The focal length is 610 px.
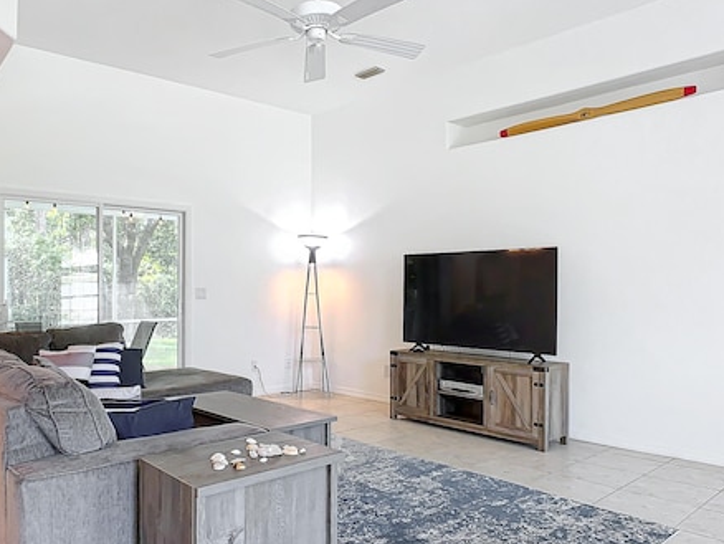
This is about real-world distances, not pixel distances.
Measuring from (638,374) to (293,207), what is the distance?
3.91 metres

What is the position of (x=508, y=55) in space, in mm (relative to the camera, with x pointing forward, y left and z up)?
(5258, -1213, 1815)

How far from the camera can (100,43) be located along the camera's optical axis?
188 inches

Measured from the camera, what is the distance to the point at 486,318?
498cm

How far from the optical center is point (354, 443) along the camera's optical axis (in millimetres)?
4541

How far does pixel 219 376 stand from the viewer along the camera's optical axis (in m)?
4.55

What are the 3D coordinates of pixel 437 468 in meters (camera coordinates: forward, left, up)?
(3.99, -0.48, -1.29)

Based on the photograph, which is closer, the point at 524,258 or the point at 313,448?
the point at 313,448

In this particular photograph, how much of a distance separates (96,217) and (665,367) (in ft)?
15.5

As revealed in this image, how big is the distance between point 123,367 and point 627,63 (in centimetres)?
418

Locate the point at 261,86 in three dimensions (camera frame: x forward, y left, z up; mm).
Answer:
(5950, 995, 1822)

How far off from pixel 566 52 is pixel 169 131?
140 inches

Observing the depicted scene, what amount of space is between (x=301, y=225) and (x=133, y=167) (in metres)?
2.07

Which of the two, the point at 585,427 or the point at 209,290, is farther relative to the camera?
the point at 209,290

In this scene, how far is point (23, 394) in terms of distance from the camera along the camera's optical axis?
187cm

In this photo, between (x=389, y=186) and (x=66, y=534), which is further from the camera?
(x=389, y=186)

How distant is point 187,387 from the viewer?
4.17m

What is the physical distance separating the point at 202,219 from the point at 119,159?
99 cm

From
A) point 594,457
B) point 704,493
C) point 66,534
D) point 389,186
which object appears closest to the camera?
point 66,534

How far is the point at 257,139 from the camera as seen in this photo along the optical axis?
650 cm

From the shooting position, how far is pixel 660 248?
4.42 meters

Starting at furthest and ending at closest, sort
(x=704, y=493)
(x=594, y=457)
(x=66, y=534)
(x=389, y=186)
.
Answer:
(x=389, y=186)
(x=594, y=457)
(x=704, y=493)
(x=66, y=534)

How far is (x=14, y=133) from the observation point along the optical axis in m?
4.79
